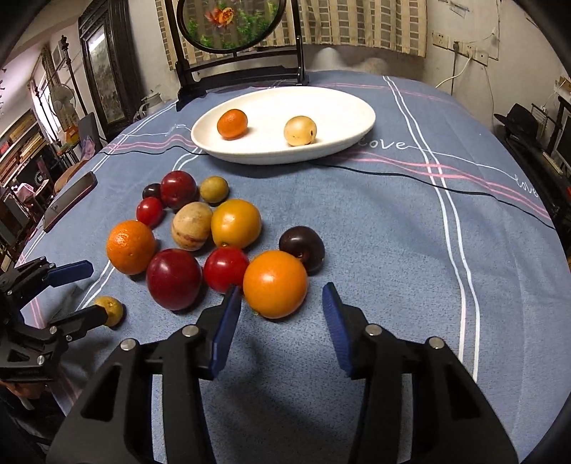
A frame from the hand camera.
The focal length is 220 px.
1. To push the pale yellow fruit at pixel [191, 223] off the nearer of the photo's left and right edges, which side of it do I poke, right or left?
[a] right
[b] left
a
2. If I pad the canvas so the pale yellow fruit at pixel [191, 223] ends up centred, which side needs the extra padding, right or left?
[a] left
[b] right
a
